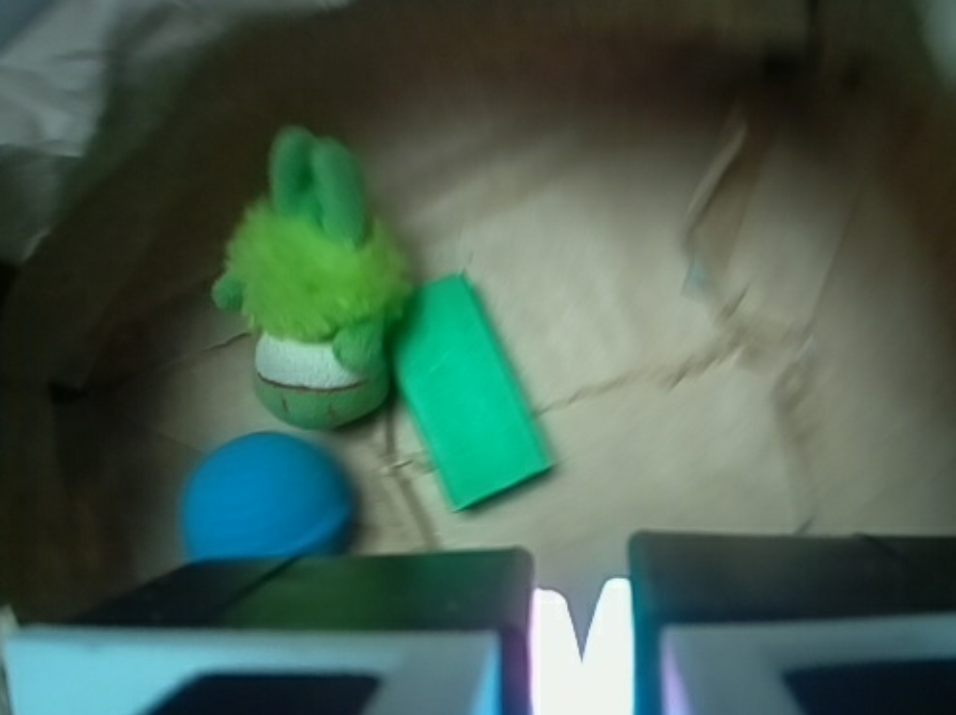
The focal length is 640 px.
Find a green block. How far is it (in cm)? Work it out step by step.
Pixel: (460, 387)
Edges: (417, 293), (505, 490)
Span in pixels = √((505 - 417)² + (490 - 293)²) = 216 px
True span ≈ 5.8 cm
Distance = focal length × true span / span in pixels = 640 × 5.8 / 216 = 17.2 cm
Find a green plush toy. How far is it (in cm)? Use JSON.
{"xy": [314, 279], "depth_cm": 14.6}
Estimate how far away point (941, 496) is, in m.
0.168
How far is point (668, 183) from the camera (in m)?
0.182
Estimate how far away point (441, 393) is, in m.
0.170
